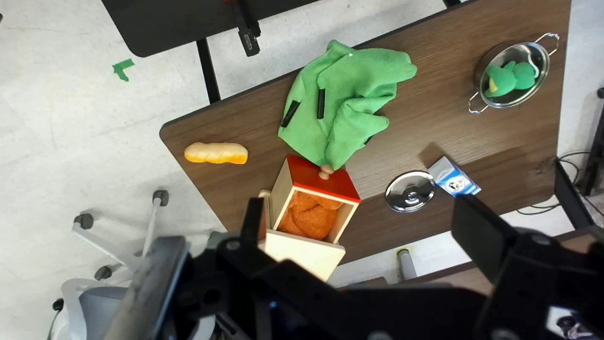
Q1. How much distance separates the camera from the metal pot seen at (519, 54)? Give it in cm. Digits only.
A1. 51

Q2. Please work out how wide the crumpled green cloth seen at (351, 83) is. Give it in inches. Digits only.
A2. 8

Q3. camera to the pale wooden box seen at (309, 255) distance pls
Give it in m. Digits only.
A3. 0.59

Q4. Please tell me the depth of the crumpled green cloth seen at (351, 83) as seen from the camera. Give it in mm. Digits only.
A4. 505

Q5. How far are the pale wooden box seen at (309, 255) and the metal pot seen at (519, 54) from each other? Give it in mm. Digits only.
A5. 449

